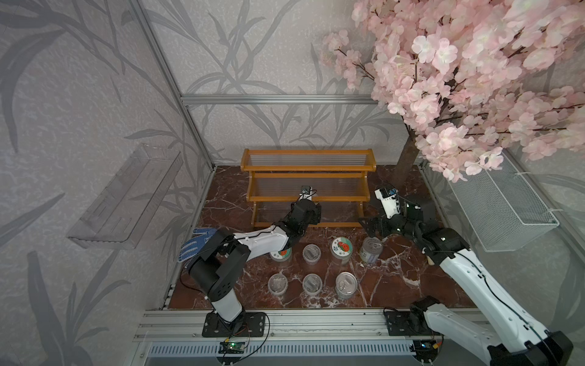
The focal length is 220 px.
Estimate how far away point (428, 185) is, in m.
1.185
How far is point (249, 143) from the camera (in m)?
1.172
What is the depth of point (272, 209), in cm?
104.6
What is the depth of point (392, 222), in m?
0.647
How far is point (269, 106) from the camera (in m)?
1.012
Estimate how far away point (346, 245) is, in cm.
84.6
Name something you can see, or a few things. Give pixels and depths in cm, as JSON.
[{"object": "brown tree trunk", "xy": [401, 173], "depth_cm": 91.5}]
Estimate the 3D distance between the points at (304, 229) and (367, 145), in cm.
66.8
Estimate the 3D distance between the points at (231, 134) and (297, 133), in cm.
33.0
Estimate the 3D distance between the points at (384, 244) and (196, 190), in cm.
93.9
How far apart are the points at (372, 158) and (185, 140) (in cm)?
83.5
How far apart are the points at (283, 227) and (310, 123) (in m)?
0.592
